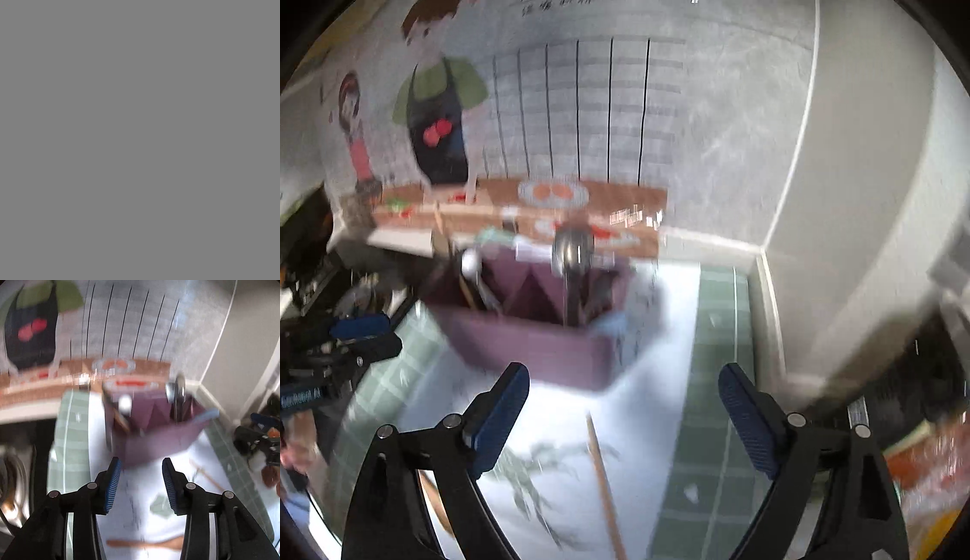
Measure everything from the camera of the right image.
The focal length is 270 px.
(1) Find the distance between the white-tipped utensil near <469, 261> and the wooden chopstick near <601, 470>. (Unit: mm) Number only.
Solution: 235
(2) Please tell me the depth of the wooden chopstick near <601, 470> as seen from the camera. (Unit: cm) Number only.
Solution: 20.0
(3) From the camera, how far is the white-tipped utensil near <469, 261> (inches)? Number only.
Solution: 9.1
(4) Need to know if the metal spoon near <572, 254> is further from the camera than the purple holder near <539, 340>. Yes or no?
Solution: yes
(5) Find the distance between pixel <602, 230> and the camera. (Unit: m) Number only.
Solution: 0.374
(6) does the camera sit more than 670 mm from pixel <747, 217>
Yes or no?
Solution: no
